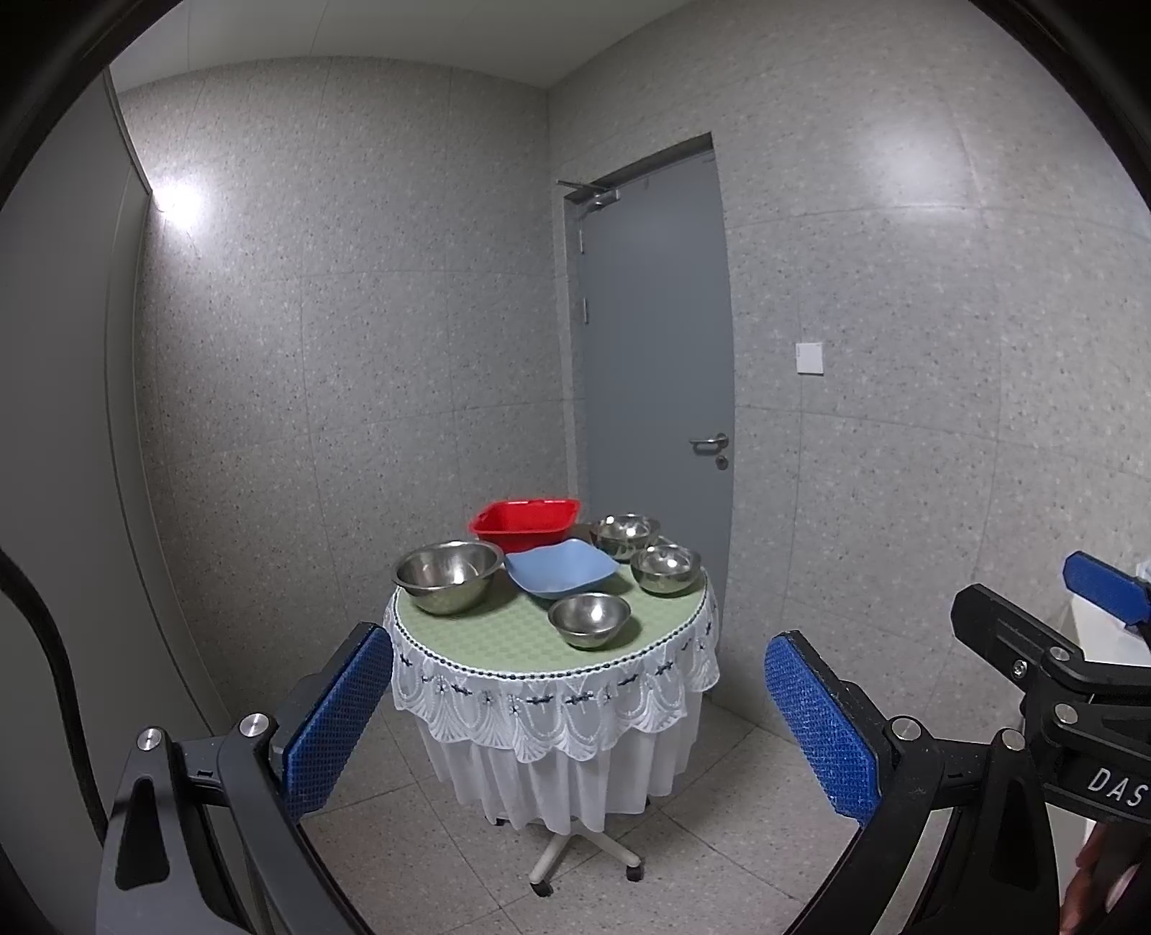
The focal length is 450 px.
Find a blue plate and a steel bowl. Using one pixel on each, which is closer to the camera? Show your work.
Blue plate: at (549, 572), depth: about 82.4 cm
Steel bowl: at (589, 618), depth: about 67.3 cm
Comparison: 67.3 < 82.4
Closer: steel bowl
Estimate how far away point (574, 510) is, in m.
1.042
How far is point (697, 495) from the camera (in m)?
1.652
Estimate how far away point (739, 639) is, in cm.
154.0
